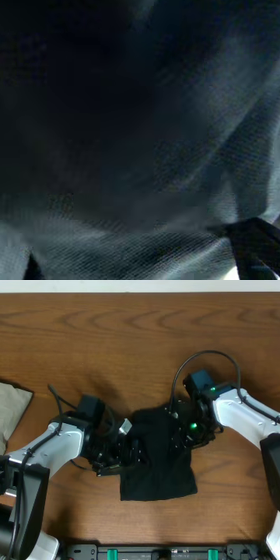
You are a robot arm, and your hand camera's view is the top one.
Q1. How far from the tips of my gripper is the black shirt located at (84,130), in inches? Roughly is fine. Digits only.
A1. 2

